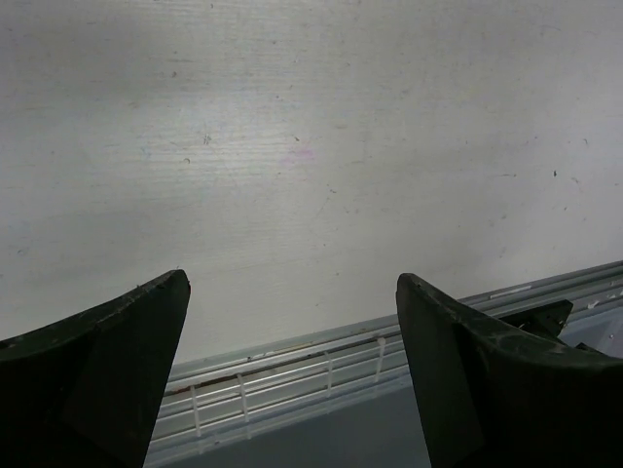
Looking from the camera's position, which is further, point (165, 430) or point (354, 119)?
point (165, 430)

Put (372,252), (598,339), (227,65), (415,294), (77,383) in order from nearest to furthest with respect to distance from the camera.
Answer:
(77,383) → (415,294) → (227,65) → (372,252) → (598,339)

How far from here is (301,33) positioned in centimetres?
25.2

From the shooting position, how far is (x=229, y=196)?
0.288m

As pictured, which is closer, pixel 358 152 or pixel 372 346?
pixel 358 152

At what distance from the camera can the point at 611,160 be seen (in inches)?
17.51

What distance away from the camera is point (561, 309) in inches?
22.10

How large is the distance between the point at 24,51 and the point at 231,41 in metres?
0.113

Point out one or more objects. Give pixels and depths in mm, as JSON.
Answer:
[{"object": "metal rail", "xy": [292, 375], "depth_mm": 418}]

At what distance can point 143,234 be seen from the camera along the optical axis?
27.7 centimetres

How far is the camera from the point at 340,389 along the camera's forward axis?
1.511 ft

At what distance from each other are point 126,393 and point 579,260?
1.983ft

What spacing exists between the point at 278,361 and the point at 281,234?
0.513ft

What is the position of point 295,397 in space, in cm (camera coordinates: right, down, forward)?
(-1.0, 18.3, 43.7)

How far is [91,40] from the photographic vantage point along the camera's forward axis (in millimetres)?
212

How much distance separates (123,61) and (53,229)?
11.9 centimetres

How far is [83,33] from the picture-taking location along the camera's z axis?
20.9 cm

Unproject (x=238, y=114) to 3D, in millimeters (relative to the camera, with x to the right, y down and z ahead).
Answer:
(-45, -84, 262)
